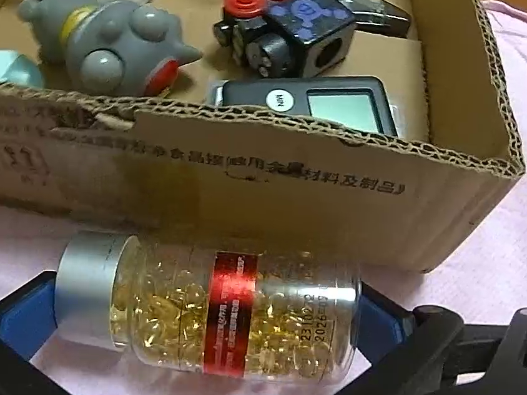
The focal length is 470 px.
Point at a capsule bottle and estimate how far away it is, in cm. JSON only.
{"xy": [236, 312], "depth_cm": 12.7}
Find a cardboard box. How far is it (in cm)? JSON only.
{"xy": [280, 195], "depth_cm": 13.8}
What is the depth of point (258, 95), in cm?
17.9
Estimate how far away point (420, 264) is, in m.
0.162
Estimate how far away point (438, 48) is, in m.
0.198
